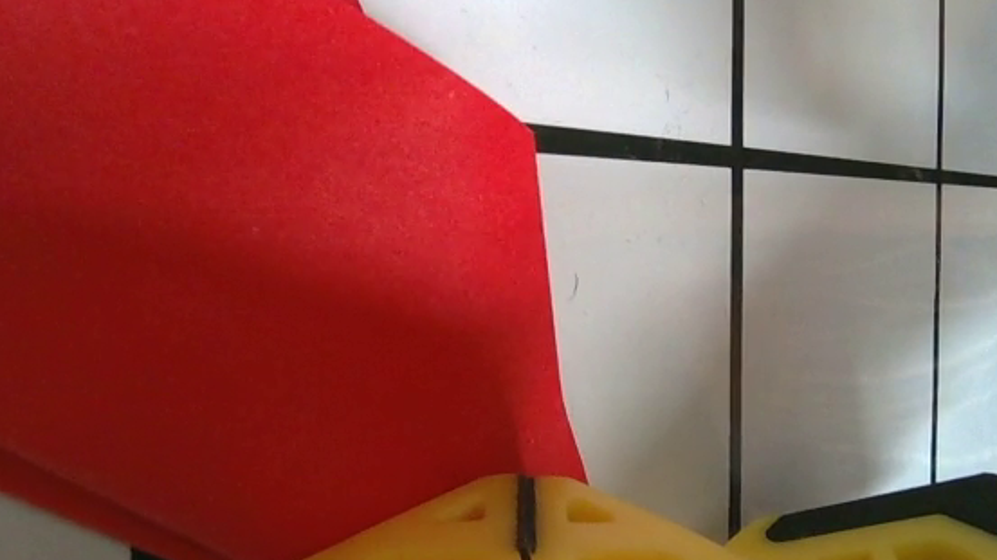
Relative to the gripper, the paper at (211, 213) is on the left.
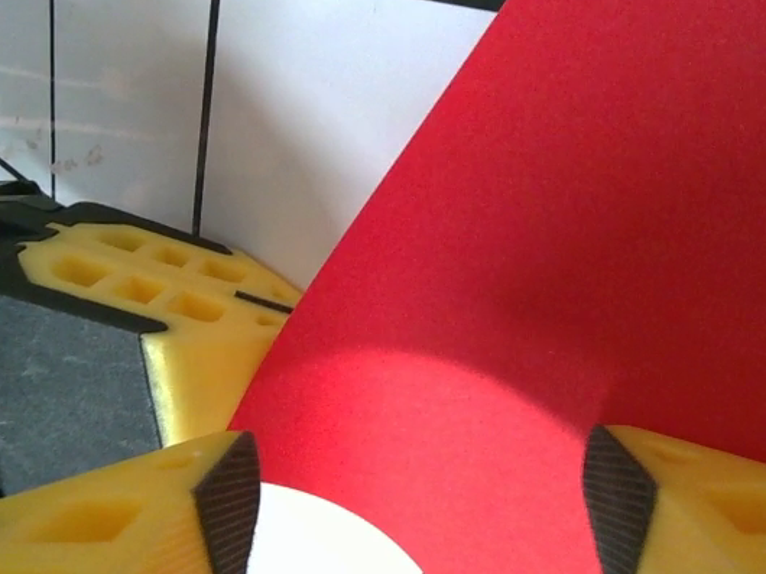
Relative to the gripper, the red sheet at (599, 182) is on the right.
